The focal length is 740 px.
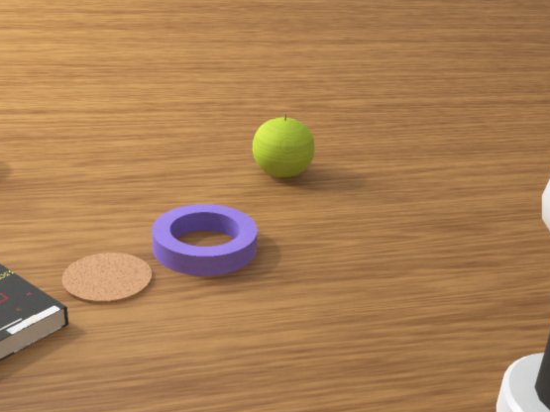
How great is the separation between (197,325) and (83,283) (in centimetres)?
13.0

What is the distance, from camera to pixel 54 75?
1299 millimetres

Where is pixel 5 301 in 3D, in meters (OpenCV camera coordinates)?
(-0.244, 0.087, 0.680)

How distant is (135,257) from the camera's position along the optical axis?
78.9 centimetres

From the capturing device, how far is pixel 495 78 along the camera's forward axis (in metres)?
1.428

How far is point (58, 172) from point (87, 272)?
9.89 inches

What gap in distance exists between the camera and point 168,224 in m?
0.814

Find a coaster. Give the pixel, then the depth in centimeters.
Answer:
(106, 278), 75.1 centimeters

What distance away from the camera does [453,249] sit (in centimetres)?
84.7

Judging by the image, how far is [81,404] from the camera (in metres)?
0.598

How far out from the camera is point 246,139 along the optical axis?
1098 mm

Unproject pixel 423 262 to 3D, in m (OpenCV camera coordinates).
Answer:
(0.164, 0.063, 0.817)

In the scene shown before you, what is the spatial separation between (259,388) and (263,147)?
39.9 centimetres

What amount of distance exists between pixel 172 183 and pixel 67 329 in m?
0.313

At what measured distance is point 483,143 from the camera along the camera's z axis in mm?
1135
